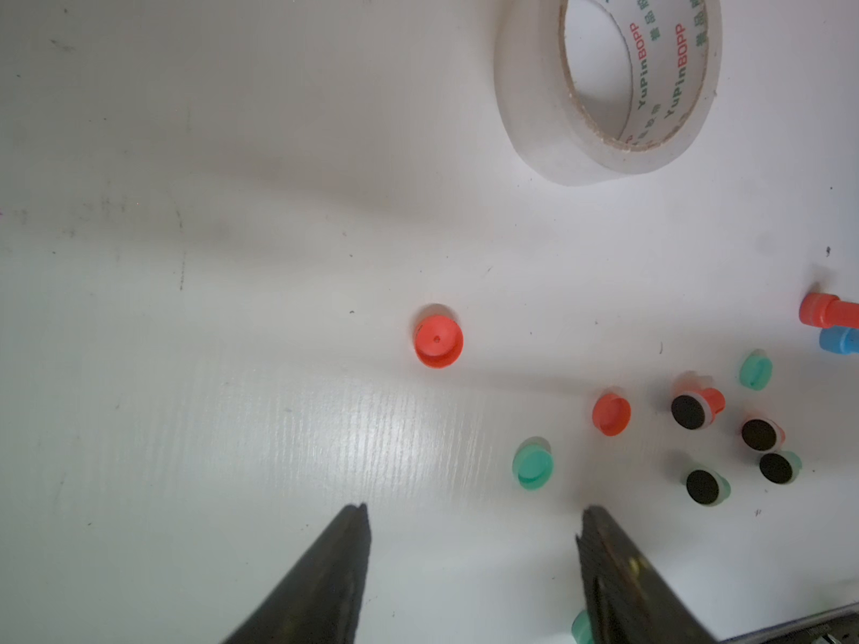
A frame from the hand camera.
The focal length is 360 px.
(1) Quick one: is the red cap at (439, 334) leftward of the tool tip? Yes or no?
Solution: yes
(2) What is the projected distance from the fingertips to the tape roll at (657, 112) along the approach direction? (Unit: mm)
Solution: about 151 millimeters
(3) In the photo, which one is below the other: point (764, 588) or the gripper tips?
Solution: point (764, 588)
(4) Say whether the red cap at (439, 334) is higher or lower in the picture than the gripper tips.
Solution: higher
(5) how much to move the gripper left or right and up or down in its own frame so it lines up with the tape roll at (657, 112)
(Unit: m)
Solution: 0.095 meters right, 0.094 meters up
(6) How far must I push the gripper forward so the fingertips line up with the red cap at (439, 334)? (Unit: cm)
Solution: about 10.6 centimeters
